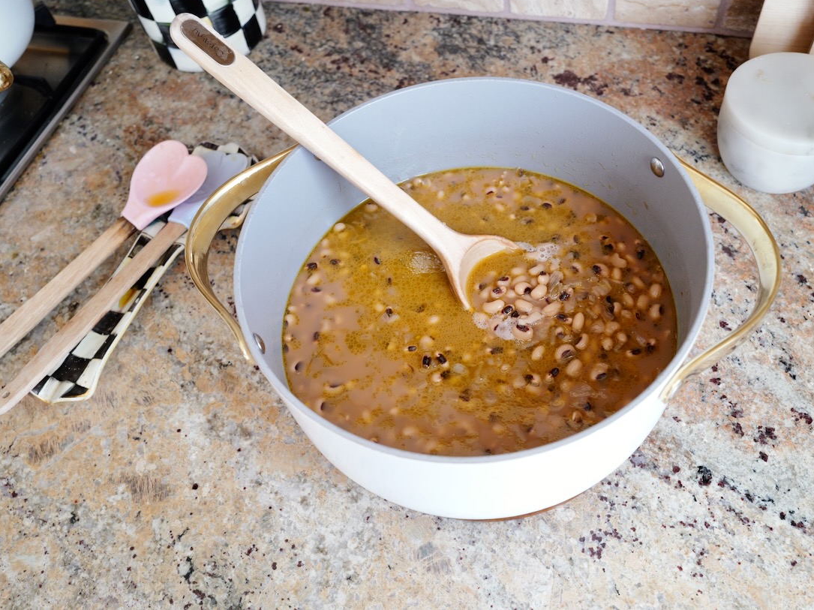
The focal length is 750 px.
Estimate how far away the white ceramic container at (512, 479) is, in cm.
48.3
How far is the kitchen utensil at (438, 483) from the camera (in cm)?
48.3
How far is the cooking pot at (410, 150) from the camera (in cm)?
48.3
